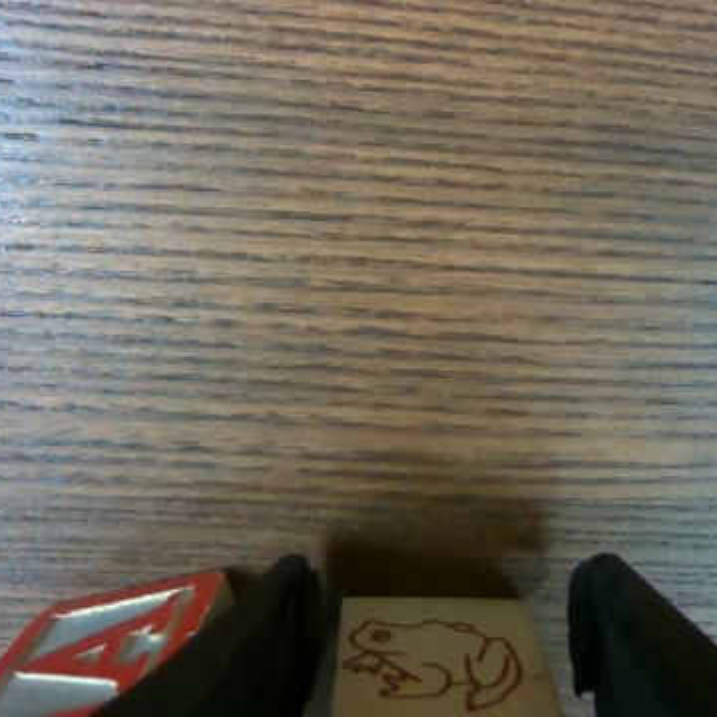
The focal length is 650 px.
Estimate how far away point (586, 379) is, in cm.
10.0
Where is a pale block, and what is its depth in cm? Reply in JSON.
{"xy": [439, 658], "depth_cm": 8.8}
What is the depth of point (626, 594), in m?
0.08
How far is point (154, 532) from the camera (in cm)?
10.0
